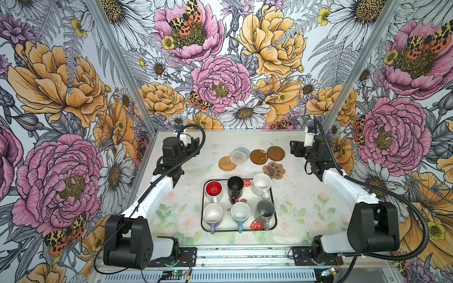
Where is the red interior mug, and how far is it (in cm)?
(214, 188), 93.2 cm
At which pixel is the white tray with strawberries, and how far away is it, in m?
(218, 212), 0.854 m
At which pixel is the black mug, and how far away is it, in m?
(235, 184), 0.921 m
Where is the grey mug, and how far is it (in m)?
(266, 209), 0.849 m
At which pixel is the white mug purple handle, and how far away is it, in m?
(213, 213), 0.860 m
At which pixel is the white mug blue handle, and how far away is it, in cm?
(240, 212), 85.7 cm
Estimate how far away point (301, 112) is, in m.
1.19
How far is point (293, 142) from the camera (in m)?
0.81
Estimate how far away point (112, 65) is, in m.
0.86
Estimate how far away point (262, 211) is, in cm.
86.0
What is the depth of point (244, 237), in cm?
80.8
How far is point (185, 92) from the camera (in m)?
1.07
